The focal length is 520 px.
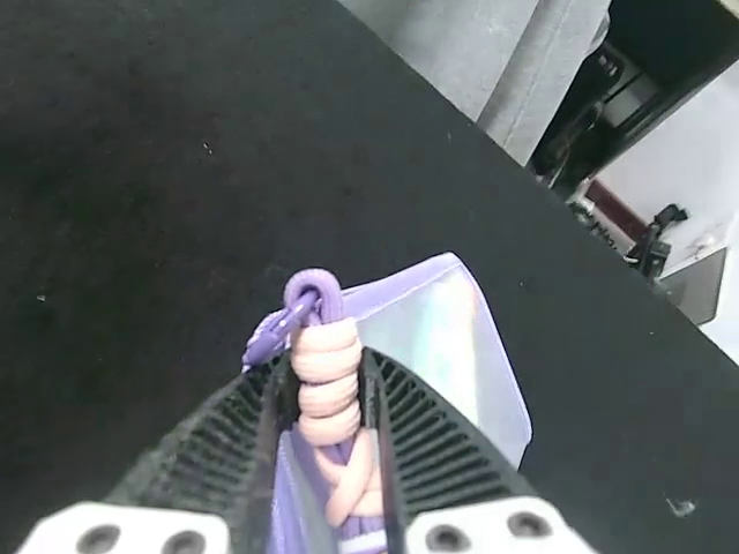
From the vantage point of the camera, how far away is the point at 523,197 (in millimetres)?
429

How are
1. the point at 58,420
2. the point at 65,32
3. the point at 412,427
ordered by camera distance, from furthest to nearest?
the point at 65,32 > the point at 58,420 > the point at 412,427

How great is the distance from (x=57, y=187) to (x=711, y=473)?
0.456 meters

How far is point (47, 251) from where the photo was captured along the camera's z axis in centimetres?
27.2

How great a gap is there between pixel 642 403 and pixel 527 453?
111mm

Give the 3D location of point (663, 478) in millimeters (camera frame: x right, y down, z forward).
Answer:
(197, 137, 346)

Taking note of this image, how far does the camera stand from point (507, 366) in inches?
13.51

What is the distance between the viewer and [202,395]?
0.266 m

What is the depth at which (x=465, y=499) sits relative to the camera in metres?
0.084

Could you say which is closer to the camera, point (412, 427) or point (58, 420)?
point (412, 427)

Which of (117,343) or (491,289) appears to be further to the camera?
(491,289)

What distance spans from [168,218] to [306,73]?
0.173 m

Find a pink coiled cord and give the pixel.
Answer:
(325, 382)

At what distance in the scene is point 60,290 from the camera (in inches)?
10.45

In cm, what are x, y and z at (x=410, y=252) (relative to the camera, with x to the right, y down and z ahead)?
(3.3, -1.2, 35.9)

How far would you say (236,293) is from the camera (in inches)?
11.75

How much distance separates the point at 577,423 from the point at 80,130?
0.358 meters

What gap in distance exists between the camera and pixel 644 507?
0.330 m
